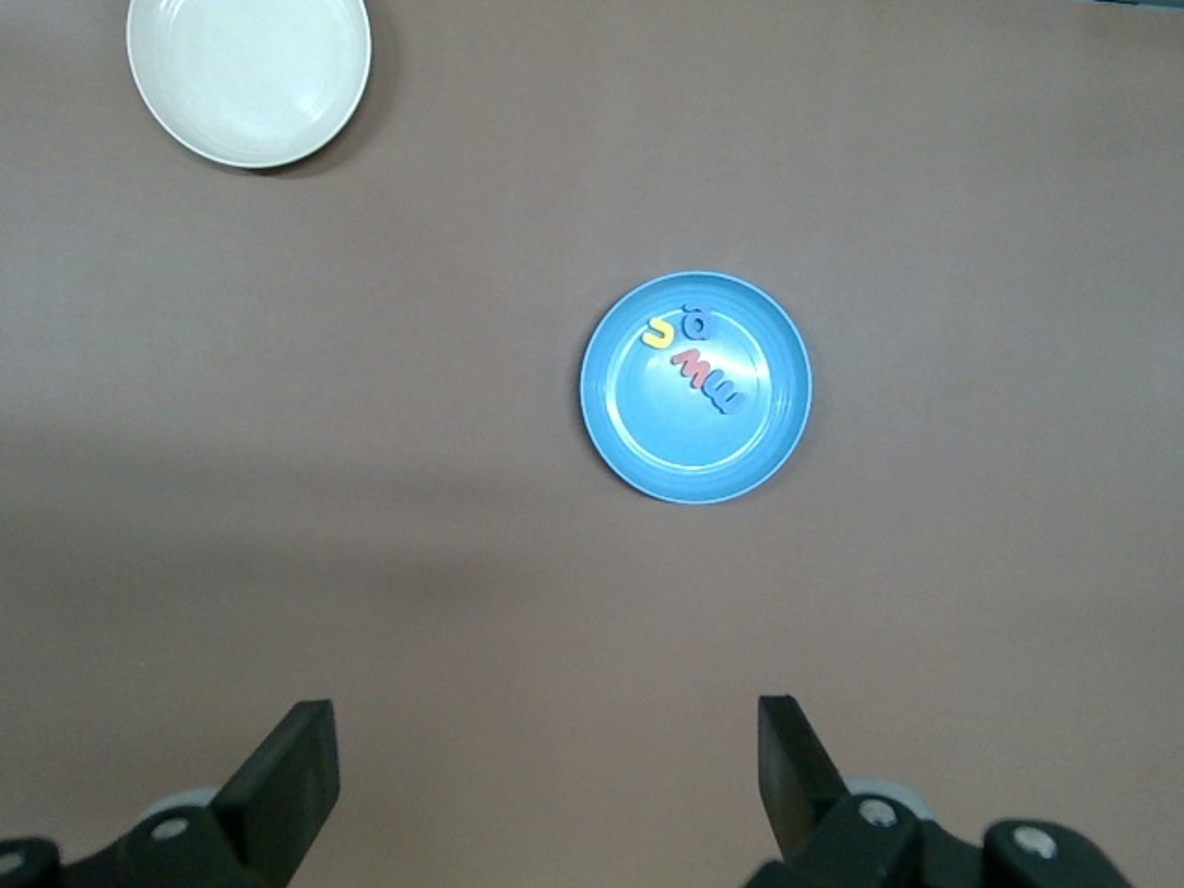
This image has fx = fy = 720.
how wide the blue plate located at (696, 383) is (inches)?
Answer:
approx. 7.8 inches
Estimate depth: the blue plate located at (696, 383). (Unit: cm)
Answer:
approx. 62.7 centimetres
